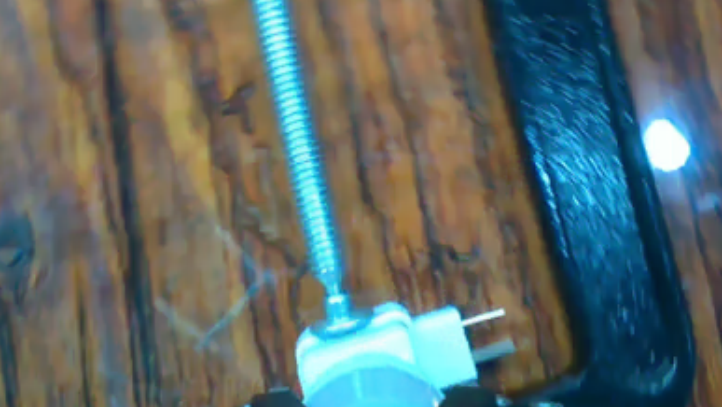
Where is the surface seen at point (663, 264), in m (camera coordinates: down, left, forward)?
(0.023, -0.113, 0.314)

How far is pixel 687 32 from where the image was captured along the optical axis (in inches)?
13.00

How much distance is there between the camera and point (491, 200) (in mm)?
332

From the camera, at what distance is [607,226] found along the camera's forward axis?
12.37 inches

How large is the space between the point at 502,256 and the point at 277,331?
0.307 ft

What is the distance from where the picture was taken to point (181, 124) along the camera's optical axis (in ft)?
1.10

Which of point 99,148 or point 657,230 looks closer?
point 657,230

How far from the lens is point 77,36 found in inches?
13.24

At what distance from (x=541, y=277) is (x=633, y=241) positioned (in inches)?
1.51

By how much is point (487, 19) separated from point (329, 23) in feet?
0.21

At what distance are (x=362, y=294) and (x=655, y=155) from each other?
128 millimetres

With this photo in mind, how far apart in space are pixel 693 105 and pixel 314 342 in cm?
17.5

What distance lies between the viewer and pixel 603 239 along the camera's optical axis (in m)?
0.31

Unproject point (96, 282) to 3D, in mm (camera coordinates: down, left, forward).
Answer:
(31, 103, 336)

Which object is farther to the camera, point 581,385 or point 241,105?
point 241,105

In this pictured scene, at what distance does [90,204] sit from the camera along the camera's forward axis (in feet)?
1.10

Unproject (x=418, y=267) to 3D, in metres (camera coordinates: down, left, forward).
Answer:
(0.025, -0.023, 0.332)

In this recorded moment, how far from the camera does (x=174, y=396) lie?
33.5 centimetres

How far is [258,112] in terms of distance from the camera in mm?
334

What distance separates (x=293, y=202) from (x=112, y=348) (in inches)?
3.54

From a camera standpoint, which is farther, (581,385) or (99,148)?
(99,148)
